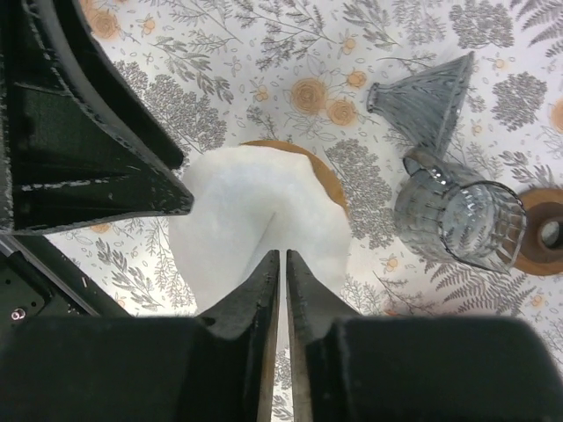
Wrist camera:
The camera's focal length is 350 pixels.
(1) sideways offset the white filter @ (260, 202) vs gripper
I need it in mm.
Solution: 11 left
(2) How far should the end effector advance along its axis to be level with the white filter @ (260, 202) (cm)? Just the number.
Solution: 4.3
